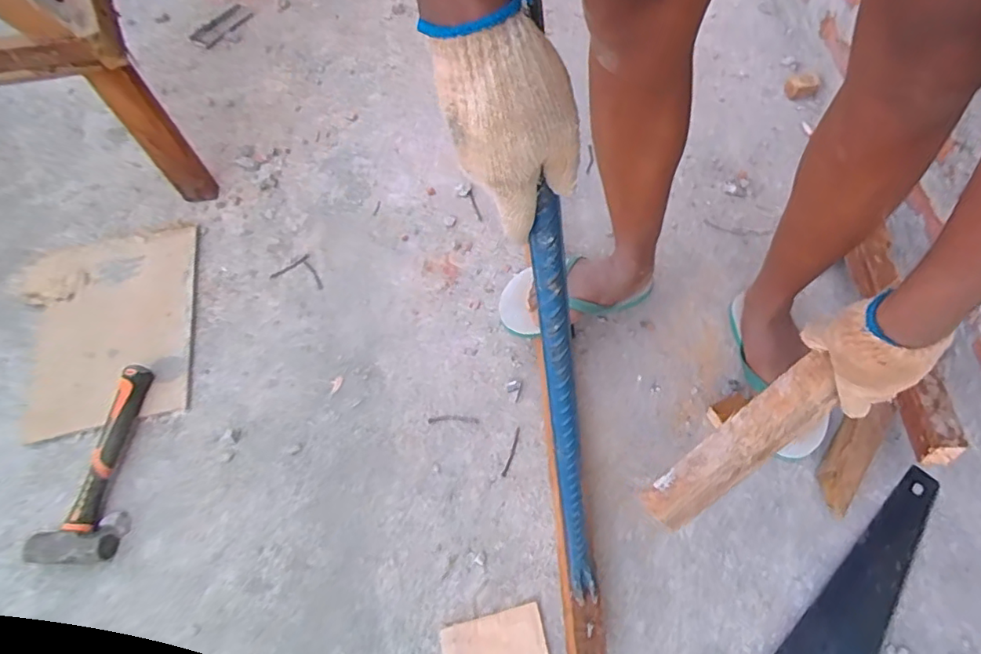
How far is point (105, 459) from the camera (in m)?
0.77
